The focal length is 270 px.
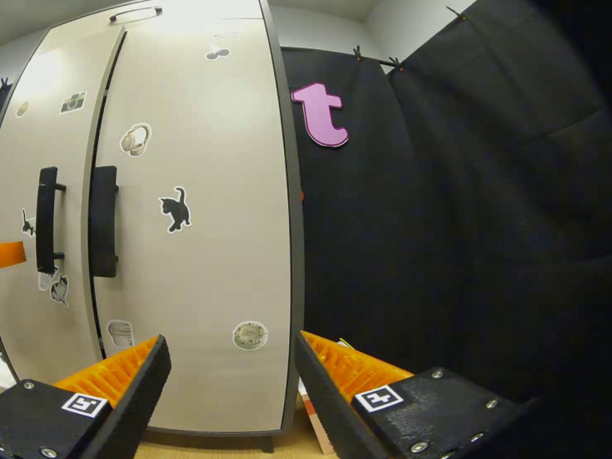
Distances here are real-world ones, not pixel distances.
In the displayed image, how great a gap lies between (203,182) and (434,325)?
0.85 meters

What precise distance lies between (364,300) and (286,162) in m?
0.63

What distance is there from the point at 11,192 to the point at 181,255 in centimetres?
34.2

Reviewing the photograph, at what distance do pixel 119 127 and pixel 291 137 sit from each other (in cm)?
26.2

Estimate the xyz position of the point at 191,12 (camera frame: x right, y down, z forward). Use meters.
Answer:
(-0.188, -0.515, 0.340)

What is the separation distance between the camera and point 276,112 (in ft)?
1.18

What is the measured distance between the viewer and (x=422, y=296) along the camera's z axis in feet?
2.75

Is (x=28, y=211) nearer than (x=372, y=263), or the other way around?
(x=28, y=211)

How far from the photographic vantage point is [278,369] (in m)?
0.36

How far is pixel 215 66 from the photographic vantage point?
33.7cm

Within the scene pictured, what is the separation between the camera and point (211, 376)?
1.082 ft

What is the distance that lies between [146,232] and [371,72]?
1.00 metres

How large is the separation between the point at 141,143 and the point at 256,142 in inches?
6.60

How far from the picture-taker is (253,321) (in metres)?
0.35

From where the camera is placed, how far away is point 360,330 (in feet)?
2.70

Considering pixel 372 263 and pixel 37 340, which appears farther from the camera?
pixel 372 263

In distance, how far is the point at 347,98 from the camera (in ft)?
2.72

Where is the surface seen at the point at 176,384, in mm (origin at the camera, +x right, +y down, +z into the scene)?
(-176, 284, 315)

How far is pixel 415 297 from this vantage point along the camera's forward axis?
0.85 metres

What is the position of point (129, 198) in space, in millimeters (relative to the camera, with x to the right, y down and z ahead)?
(-236, -46, 299)

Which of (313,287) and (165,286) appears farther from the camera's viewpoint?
(313,287)
